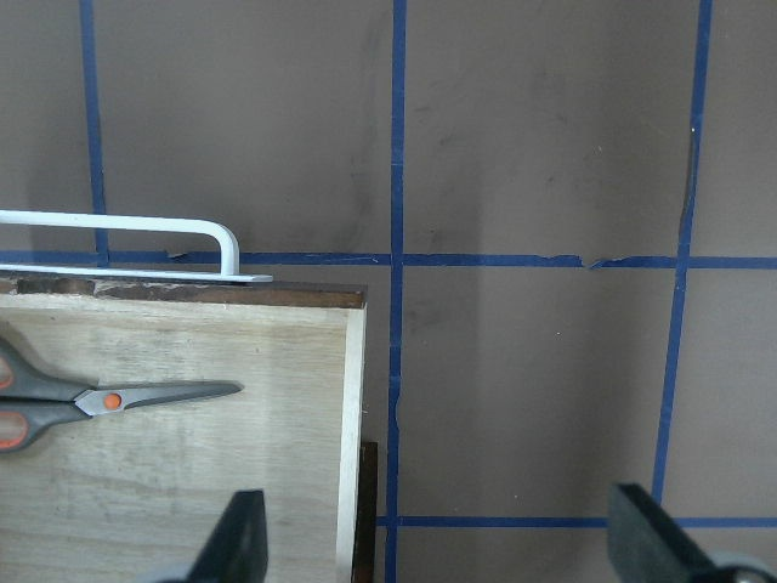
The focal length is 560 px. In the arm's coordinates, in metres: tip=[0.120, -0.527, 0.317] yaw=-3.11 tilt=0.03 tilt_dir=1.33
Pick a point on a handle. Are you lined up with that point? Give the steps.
Handle: pixel (12, 218)
Where the gripper would land: (409, 313)
Offset right in the image: about -0.229 m
Offset up in the image: about 0.084 m
Image right, in the arm's axes = (cos(yaw), sin(yaw)) = (cos(-3.11), sin(-3.11)) = (-1.000, -0.032)
Image up, in the arm's axes = (-sin(yaw), cos(yaw)) = (0.032, -1.000)
Move = offset right * image right + offset up * image up = -0.229 * (-1.000, -0.032) + 0.084 * (0.032, -1.000) = (0.232, -0.077) m
New position = tip + move = (0.120, -0.527) + (0.232, -0.077) = (0.352, -0.604) m
Length of the move = sqrt(0.232^2 + (-0.077)^2) = 0.244 m
Lined up (within 0.02 m)? 0.244 >= 0.02, so no
